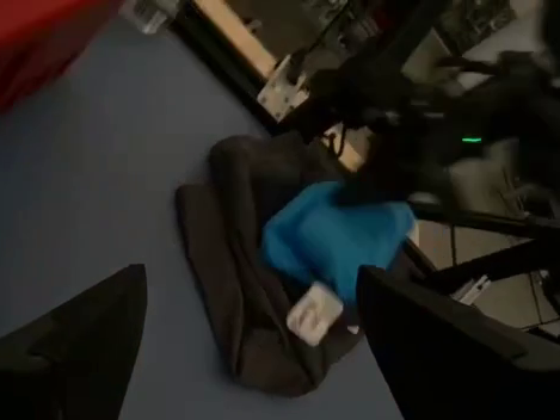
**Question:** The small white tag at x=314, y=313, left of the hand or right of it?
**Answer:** Right

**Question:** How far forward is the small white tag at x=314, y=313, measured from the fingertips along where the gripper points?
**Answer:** 0.220 m

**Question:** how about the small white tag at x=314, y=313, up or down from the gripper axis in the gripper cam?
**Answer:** Down

